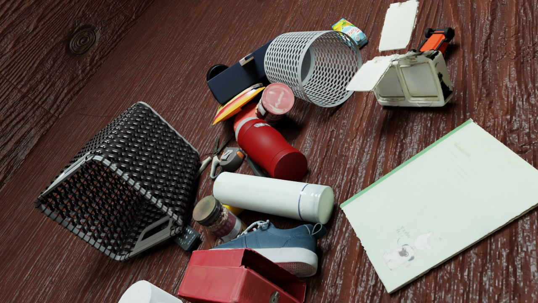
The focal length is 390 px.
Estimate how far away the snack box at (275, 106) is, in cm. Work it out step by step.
Edge pixels: (285, 84), (264, 120)
Real size parallel to the image plane ≈ 9.6 cm
Size in the image = √((285 - 264)² + (120 - 84)²) = 42 px
Distance = focal length × real size / size in the image = 390 × 9.6 / 42 = 89.1 cm
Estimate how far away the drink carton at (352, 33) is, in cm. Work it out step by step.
Edge pixels: (336, 22), (366, 43)
Real size parallel to the image plane ≈ 9.2 cm
Size in the image = √((366 - 336)² + (43 - 22)²) = 37 px
Distance = focal length × real size / size in the image = 390 × 9.2 / 37 = 97.0 cm
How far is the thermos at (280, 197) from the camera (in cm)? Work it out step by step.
Edge pixels: (212, 188), (333, 206)
Real size parallel to the image plane ≈ 22.4 cm
Size in the image = √((333 - 212)² + (206 - 188)²) = 122 px
Distance = focal length × real size / size in the image = 390 × 22.4 / 122 = 71.6 cm
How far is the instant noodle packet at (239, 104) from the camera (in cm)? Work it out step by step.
Edge pixels: (213, 121), (264, 86)
Real size parallel to the image plane ≈ 16.9 cm
Size in the image = √((264 - 213)² + (121 - 86)²) = 62 px
Distance = focal length × real size / size in the image = 390 × 16.9 / 62 = 106.3 cm
